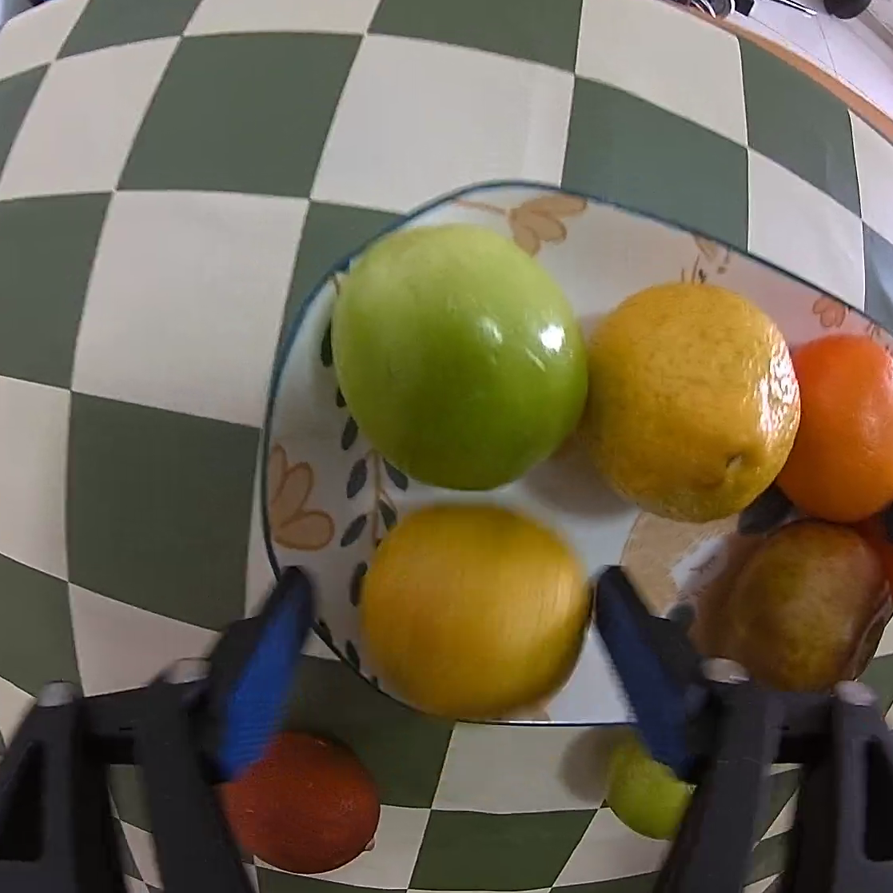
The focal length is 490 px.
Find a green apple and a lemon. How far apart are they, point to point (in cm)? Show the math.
Green apple: pixel (457, 351), depth ≈ 9.0 cm
Lemon: pixel (476, 599), depth ≈ 10.1 cm
Offset in the image plane ≈ 5.1 cm
Depth offset = 10.1 - 9.0 = 1.1 cm
Total distance = √(offset in the image plane² + depth offset²) = √(5.1² + 1.1²) = 5.2 cm
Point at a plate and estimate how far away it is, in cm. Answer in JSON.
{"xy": [328, 496], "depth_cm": 13.4}
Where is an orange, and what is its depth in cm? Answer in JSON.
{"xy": [844, 470], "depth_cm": 11.5}
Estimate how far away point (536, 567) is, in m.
0.106
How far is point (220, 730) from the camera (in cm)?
6.3
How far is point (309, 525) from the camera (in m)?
0.129
